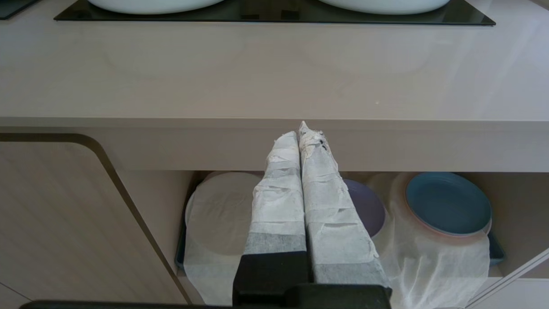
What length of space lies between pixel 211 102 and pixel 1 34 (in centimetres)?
40.3

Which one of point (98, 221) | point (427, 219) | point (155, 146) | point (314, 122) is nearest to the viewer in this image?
point (314, 122)

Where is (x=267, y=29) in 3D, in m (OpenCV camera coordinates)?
(-0.011, -0.211, 0.486)

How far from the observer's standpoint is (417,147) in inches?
14.37

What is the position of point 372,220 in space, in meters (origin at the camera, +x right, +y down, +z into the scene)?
(0.233, 0.157, 0.686)

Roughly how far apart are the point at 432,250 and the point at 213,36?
65.1cm

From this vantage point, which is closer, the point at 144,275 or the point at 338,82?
the point at 338,82

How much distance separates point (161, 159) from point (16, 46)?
0.30 metres

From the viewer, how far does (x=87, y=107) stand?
1.104 ft

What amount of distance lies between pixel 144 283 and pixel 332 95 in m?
0.60

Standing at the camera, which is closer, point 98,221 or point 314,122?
point 314,122

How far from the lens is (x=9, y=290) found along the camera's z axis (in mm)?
691

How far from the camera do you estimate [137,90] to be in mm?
360

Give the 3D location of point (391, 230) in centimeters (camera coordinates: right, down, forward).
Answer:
(27.9, 18.1, 68.6)

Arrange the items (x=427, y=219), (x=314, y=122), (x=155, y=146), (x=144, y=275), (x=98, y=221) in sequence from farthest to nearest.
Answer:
(x=427, y=219) → (x=144, y=275) → (x=98, y=221) → (x=155, y=146) → (x=314, y=122)

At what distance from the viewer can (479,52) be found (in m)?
0.44

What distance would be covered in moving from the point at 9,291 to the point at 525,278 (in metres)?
1.24

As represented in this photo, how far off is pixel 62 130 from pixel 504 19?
74.5 centimetres

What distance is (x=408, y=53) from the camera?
1.438ft

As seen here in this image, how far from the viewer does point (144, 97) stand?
350mm

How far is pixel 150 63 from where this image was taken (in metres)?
0.41

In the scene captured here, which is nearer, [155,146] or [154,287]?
[155,146]

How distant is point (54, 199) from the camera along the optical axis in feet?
1.39
